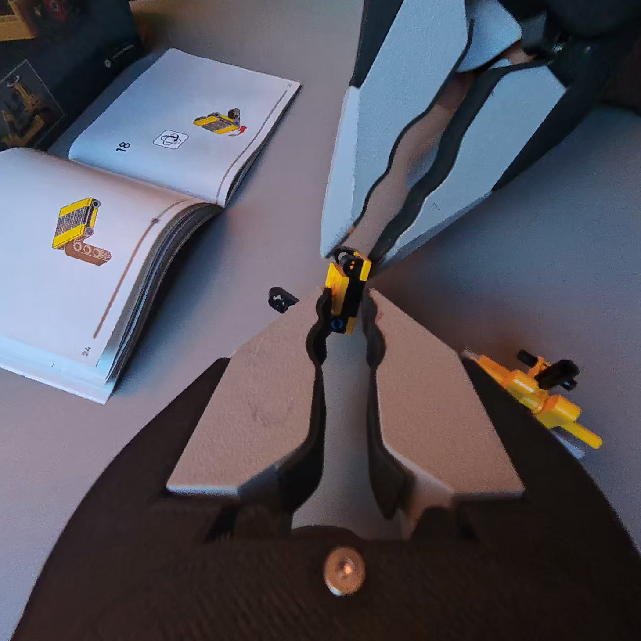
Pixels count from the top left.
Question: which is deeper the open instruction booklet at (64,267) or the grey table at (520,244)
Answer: the grey table

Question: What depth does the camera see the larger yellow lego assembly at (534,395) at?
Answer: 5.1 inches

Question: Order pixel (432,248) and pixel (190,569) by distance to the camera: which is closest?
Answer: pixel (190,569)

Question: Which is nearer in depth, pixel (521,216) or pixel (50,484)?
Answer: pixel (50,484)

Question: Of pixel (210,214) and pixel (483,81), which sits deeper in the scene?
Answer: pixel (210,214)

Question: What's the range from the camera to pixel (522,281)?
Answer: 7.3 inches

